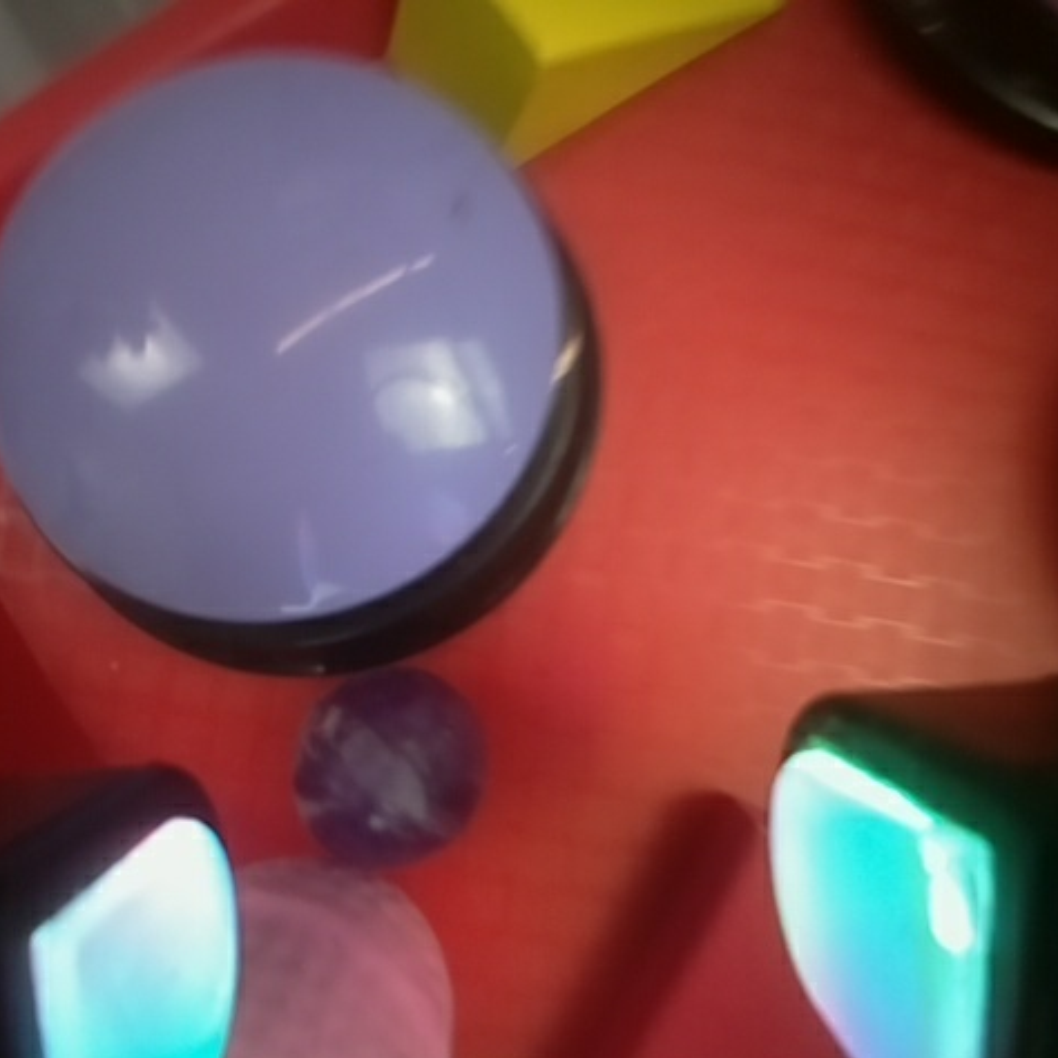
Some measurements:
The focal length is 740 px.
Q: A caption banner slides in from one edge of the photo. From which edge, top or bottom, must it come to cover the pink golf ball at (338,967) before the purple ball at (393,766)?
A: bottom
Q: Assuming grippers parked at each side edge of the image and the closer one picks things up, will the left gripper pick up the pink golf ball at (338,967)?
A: yes
